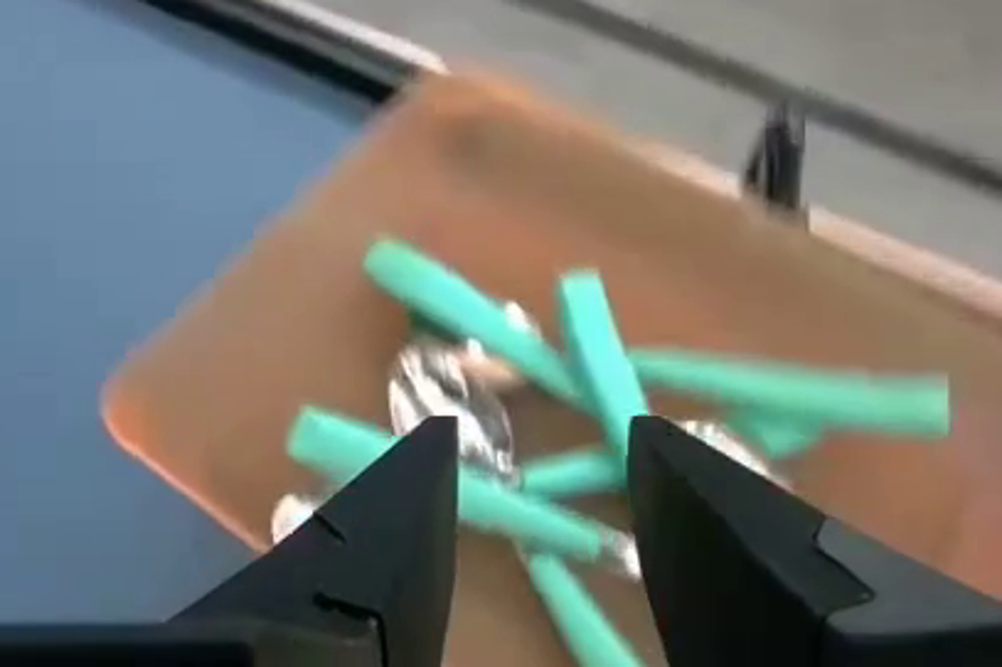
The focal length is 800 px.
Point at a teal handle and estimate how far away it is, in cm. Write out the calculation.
Location: (409, 276)
Endpoints: (367, 252), (567, 370)
Apparent span = sqrt((567 - 367)^2 + (370 - 252)^2) = 232 px
Actual span: about 9.1 cm
Depth = focal length * actual span / apparent span = 800 * 9.1 / 232 = 31.4 cm
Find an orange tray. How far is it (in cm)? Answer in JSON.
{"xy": [481, 175], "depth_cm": 34.6}
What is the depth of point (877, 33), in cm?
170.9
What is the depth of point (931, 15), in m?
1.738
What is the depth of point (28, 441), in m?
0.301
